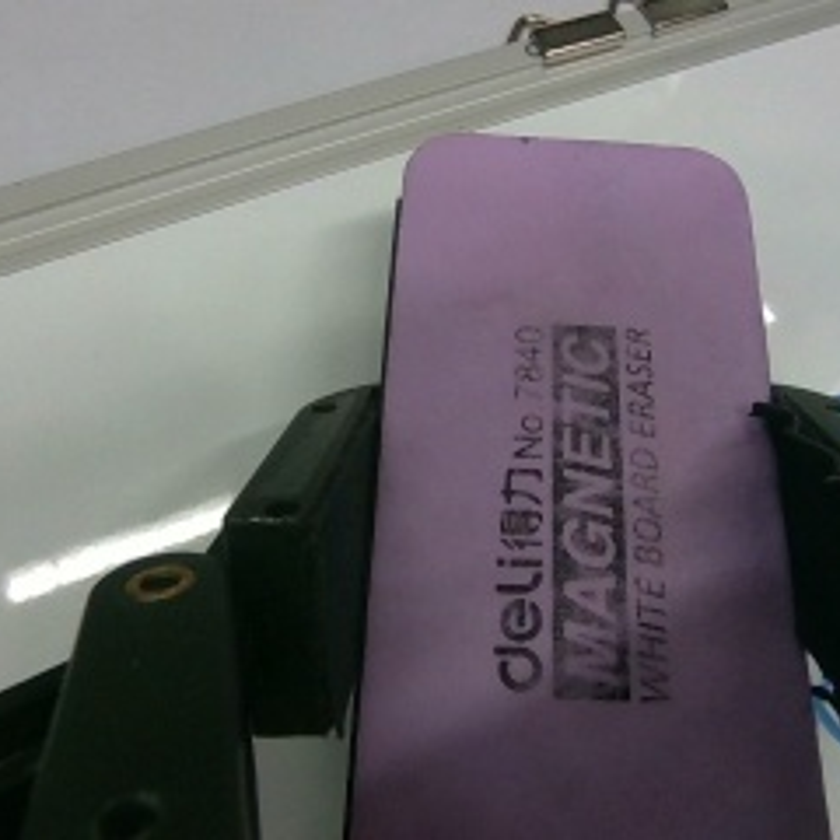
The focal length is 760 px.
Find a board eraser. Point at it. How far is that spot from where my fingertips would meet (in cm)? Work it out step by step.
Where the fingertips would meet: pixel (569, 464), depth ~ 11.2 cm
Board eraser: pixel (586, 680), depth ~ 7.5 cm
Forward = object depth - fingertip depth = 7.5 - 11.2 = -3.7 cm
Right of the fingertips ~ -0.2 cm
Down from the fingertips ~ 1.9 cm
Distance = sqrt(forward**2 + right**2 + down**2) = sqrt((-3.7)**2 + (-0.2)**2 + 1.9**2) = 4.2 cm
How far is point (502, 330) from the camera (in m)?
0.09
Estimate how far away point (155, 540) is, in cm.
11.3
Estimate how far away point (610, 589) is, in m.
0.08
